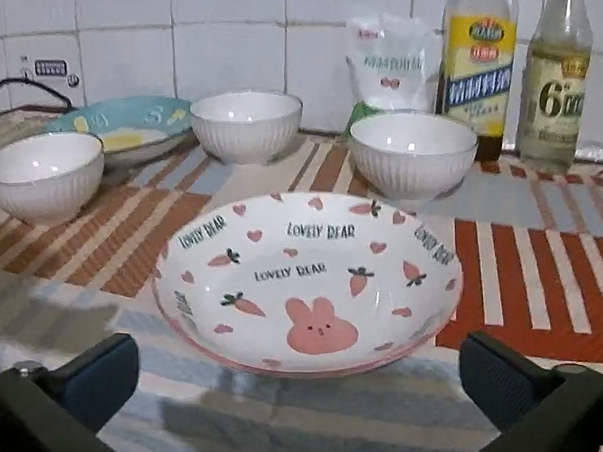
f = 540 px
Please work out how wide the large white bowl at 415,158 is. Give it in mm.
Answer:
Something like 107 mm.
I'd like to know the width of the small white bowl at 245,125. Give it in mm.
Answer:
About 106 mm.
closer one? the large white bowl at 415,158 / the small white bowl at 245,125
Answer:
The large white bowl, it seems.
